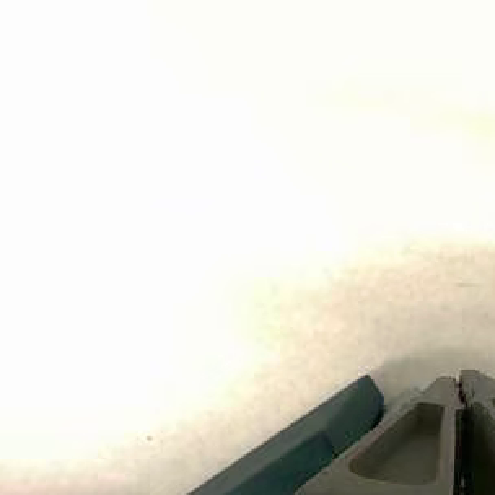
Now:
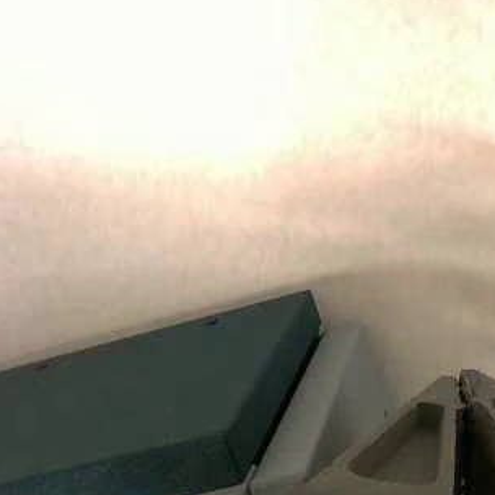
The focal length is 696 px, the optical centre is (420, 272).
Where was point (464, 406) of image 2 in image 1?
on the gripper
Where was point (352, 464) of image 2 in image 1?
on the gripper
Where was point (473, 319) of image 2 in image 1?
out of view
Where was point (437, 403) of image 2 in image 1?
on the gripper
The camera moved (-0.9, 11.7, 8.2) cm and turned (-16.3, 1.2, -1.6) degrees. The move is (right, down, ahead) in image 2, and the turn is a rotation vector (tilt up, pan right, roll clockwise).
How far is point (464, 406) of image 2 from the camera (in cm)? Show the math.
Same point in image 1: it moves with the camera, so can't triangulate
Depth ≈ 12.0 cm
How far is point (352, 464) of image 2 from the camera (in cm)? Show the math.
Same point in image 1: it moves with the camera, so can't triangulate
Depth ≈ 8.9 cm
